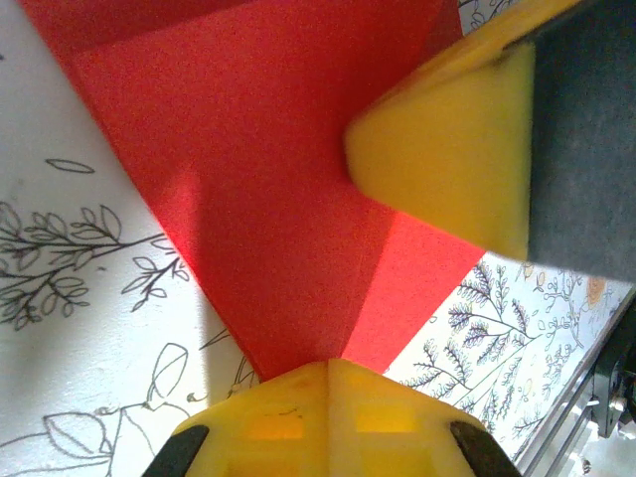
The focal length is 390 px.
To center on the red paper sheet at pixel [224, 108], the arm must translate left.
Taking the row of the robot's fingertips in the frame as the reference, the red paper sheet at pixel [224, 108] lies above it.
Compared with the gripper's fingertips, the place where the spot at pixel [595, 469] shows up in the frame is lower.
